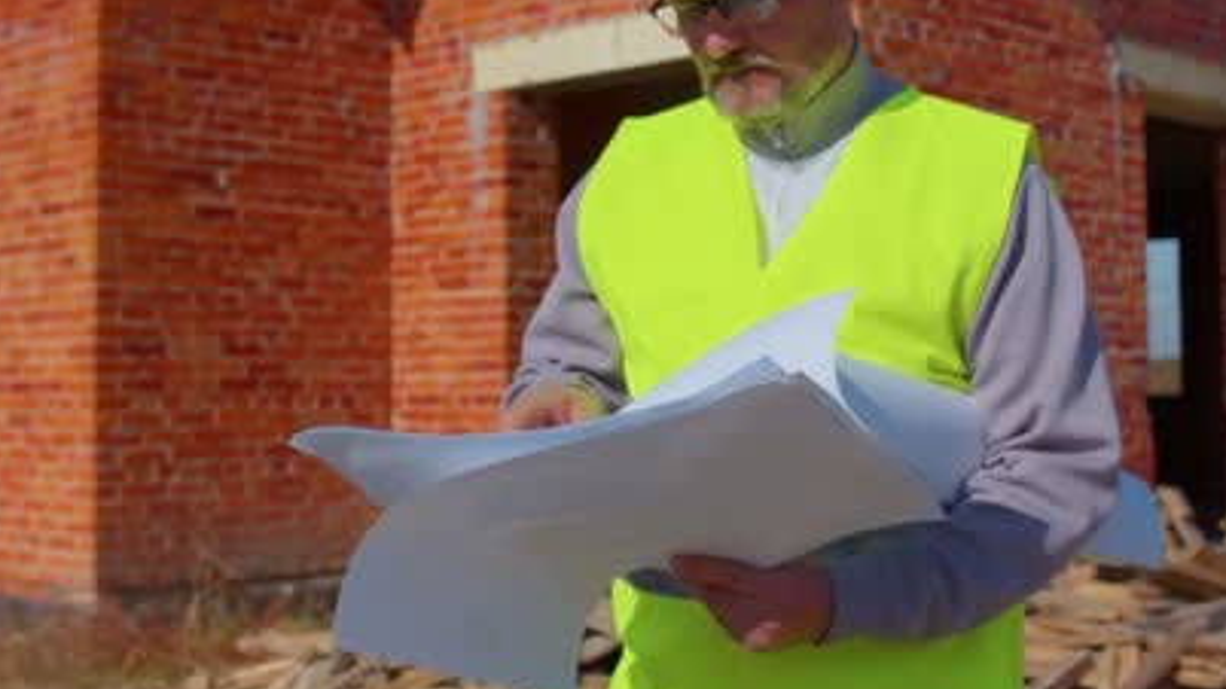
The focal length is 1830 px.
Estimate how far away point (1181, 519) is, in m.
9.008
